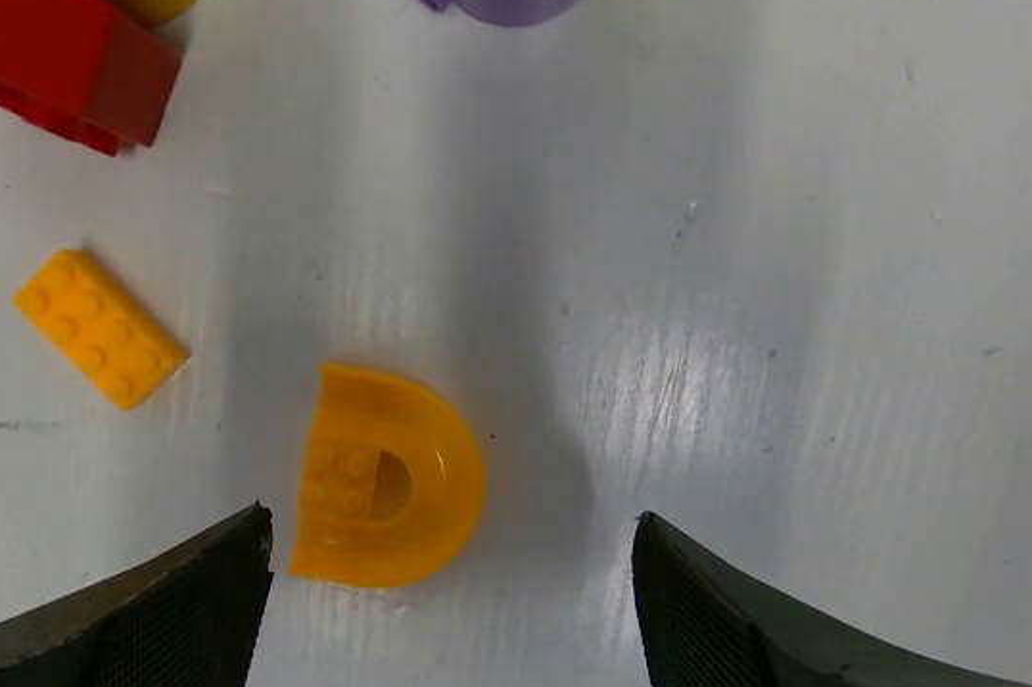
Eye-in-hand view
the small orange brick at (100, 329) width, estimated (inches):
0.7
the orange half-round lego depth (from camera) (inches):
6.7
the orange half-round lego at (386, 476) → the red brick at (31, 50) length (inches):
4.0
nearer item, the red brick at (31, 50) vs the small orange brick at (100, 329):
red brick
